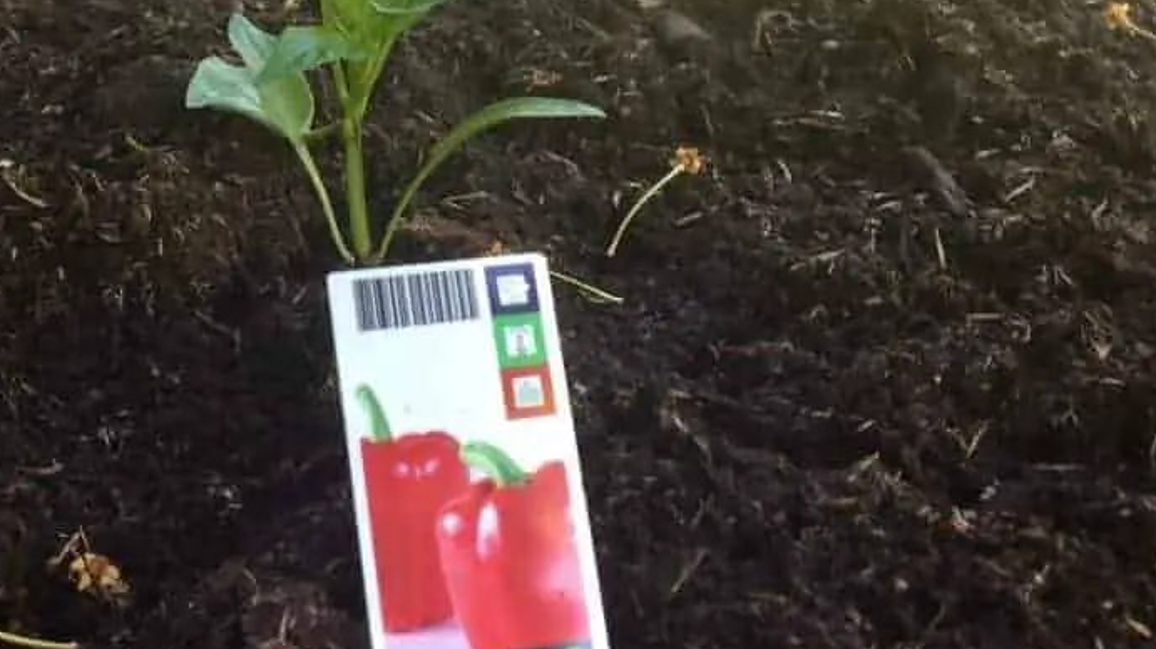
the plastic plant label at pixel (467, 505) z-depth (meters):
0.56
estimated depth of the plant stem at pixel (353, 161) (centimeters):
64
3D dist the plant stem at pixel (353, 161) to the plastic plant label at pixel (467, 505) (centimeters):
11
